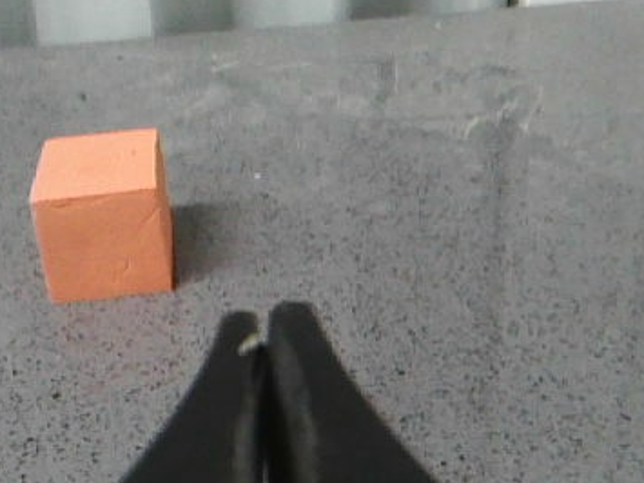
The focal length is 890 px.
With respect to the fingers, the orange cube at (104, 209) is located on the left.
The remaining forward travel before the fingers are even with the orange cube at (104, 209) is 280mm.
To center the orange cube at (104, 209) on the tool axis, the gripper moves 79mm left and 110mm down.
